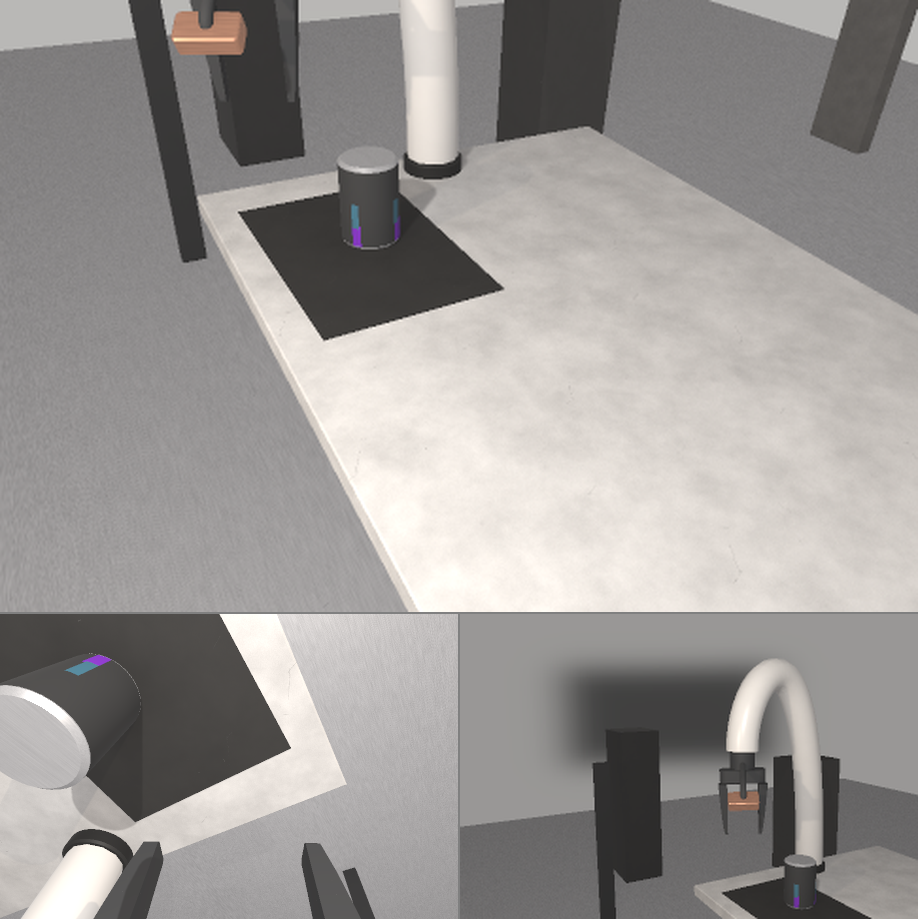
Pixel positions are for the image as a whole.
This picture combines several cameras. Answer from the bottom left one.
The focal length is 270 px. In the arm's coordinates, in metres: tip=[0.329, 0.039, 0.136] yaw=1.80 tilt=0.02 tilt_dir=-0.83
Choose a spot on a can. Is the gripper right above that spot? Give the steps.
Can: pixel (54, 720)
Spot straight below the gripper: (240, 725)
Gap right in the picture ≈ -0.108 m
Gap up in the picture ≈ 0.049 m
Picture right, in the arm's axes = (cos(yaw), sin(yaw)) = (cos(1.80), sin(1.80)) = (-0.227, 0.974)
Picture up, in the arm's axes = (-sin(yaw), cos(yaw)) = (-0.974, -0.227)
Move = gap right × picture right + gap up × picture up = -0.108 × (-0.227, 0.974) + 0.049 × (-0.974, -0.227) = (-0.023, -0.116) m
Goal = tip + move = (0.329, 0.039) + (-0.023, -0.116) = (0.306, -0.077) m
Length of the move = √((-0.023)² + (-0.116)²) = 0.118 m
Lined up (within 0.02 m)? 0.118 ≥ 0.02, so no
